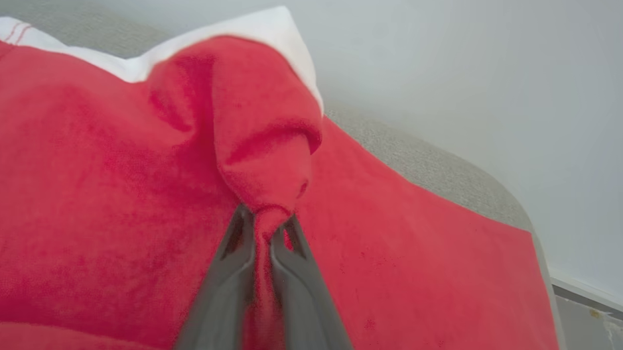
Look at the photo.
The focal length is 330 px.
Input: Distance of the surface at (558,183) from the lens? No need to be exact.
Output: 0.48 m or so.
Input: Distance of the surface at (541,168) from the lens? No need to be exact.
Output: 0.47 m or so.
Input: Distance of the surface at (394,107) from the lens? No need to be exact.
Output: 0.43 m or so.
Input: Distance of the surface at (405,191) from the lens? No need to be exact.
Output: 0.21 m or so.
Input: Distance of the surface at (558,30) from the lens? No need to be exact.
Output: 0.33 m or so.
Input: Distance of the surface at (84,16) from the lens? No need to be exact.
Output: 0.22 m or so.
